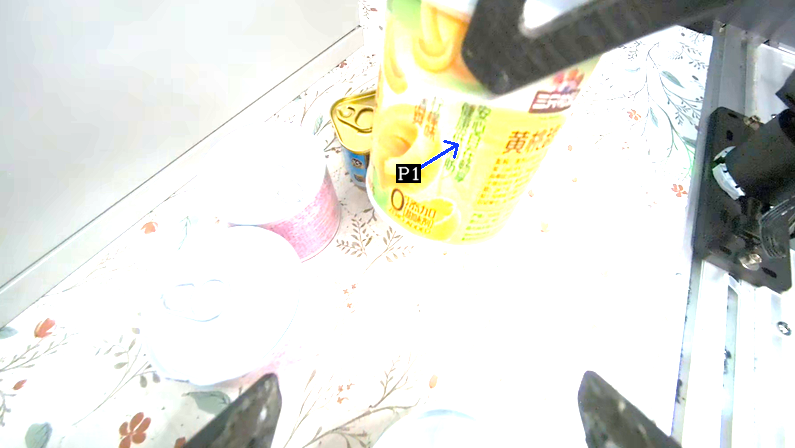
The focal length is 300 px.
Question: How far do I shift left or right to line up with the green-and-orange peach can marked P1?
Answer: For the fingers to line up with the green-and-orange peach can marked P1, the hand should shift 11 mm right.

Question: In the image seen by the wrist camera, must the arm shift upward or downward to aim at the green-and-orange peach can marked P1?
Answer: To point right at the green-and-orange peach can marked P1, the image-frame shift for the gripper is up.

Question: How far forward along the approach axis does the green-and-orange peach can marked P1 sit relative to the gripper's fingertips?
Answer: Looking down the gripper's axis, the fingertips are behind the green-and-orange peach can marked P1 by 34 mm.

